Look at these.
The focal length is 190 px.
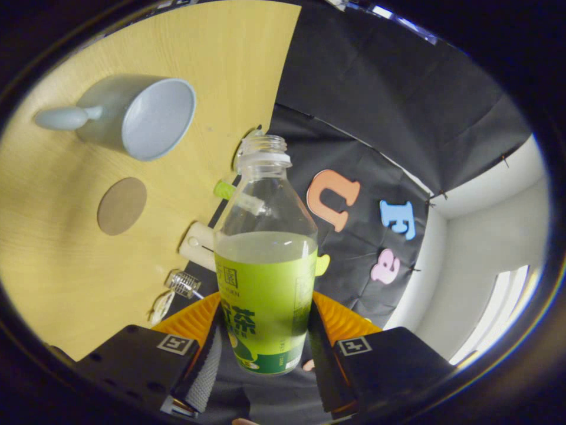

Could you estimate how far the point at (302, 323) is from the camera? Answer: 0.100 m or so.
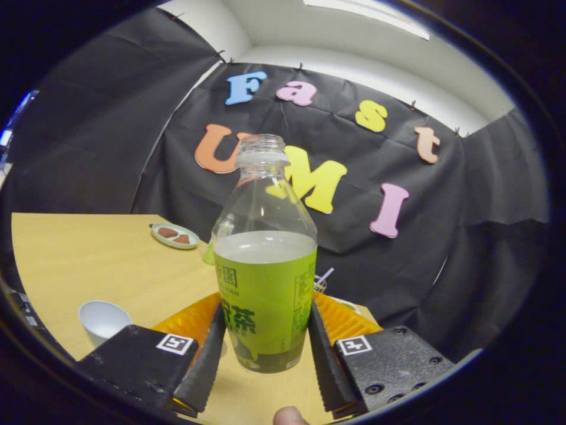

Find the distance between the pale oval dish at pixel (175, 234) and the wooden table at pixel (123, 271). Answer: approx 0.355 m
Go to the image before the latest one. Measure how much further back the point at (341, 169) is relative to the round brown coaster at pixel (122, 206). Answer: Something like 0.771 m.
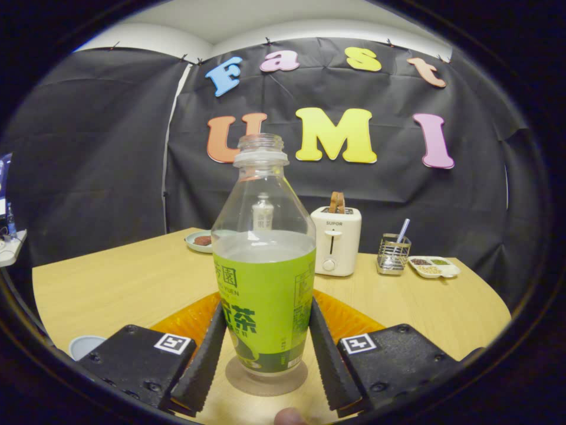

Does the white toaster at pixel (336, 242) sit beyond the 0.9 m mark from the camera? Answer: Nope.
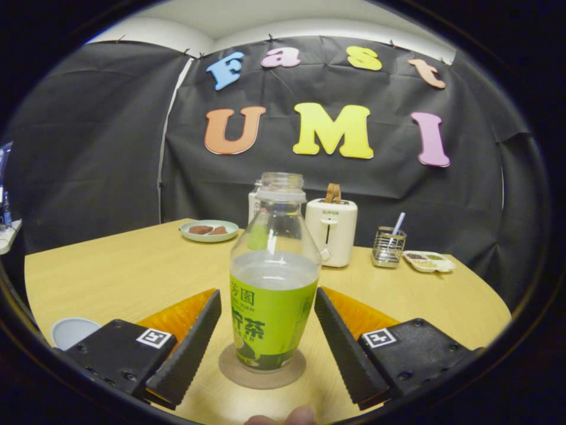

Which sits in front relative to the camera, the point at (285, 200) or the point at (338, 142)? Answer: The point at (285, 200) is nearer the lens.
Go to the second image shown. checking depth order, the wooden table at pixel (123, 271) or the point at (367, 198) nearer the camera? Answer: Looks like the wooden table at pixel (123, 271).
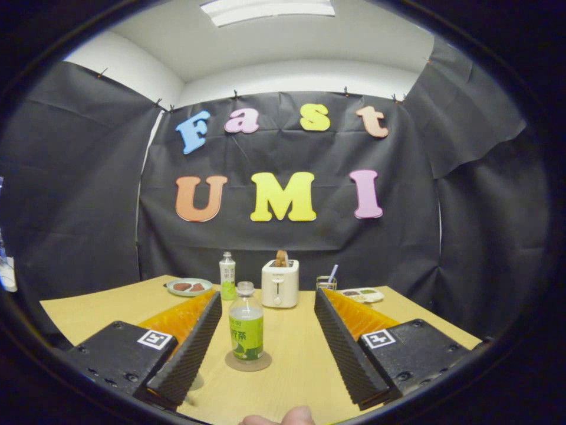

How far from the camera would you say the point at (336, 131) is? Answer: It's 0.976 m away.
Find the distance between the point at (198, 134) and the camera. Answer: Approximately 1.068 m.
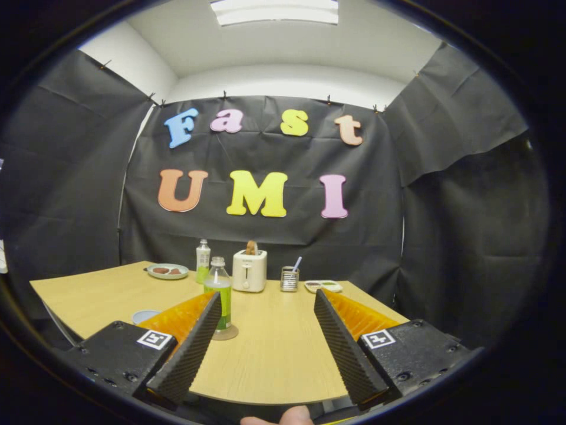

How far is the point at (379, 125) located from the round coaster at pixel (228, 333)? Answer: ~1.482 m
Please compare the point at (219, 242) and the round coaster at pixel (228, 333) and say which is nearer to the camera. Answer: The round coaster at pixel (228, 333).
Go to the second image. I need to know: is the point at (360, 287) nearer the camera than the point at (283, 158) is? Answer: Nope.
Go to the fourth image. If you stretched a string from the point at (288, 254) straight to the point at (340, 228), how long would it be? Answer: About 0.319 m, straight-line.
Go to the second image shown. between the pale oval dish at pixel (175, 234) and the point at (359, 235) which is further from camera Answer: The point at (359, 235) is the more distant one.
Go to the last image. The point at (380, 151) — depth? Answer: It's roughly 1.029 m from the lens.
